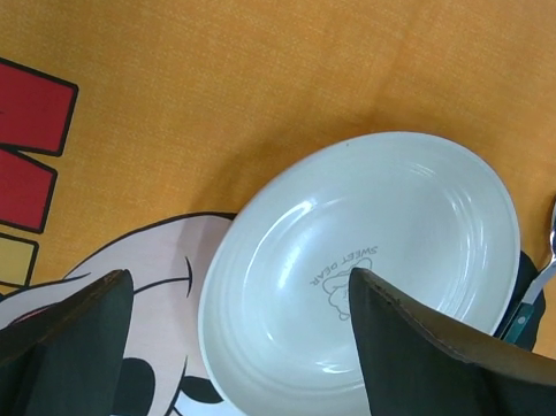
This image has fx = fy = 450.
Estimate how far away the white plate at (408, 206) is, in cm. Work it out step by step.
True size: about 19.3 cm
Edge pixels: (216, 387), (491, 170)
Size in pixels = sqrt((491 - 216)^2 + (387 - 170)^2) = 350 px
Distance = focal length * true size / size in pixels = 450 * 19.3 / 350 = 24.8 cm
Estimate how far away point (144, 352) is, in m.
0.262
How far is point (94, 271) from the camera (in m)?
0.237
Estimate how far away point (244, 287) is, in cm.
26.0
